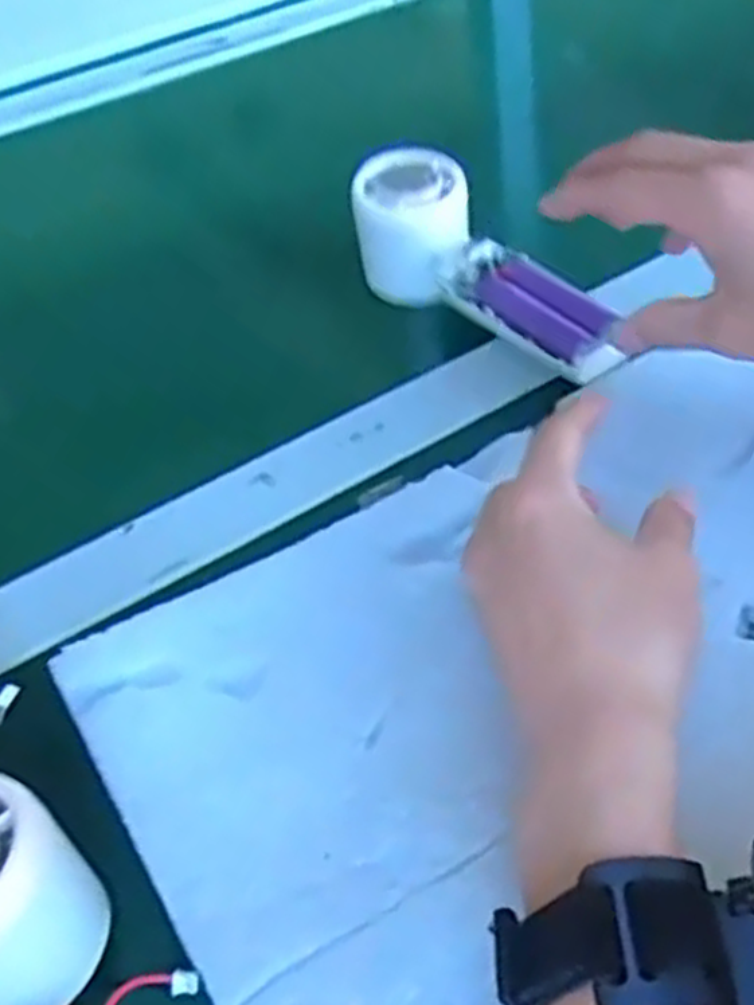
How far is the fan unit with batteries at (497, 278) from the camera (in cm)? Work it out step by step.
Edges: (358, 168), (586, 383)
Actual span ≈ 15.1 cm
Apparent span = √((586 - 358)² + (383 - 168)²) = 313 px
Focal length ≈ 1020 px
Distance from the camera = focal length · actual span / apparent span = 1020 · 15.1 / 313 = 49.2 cm
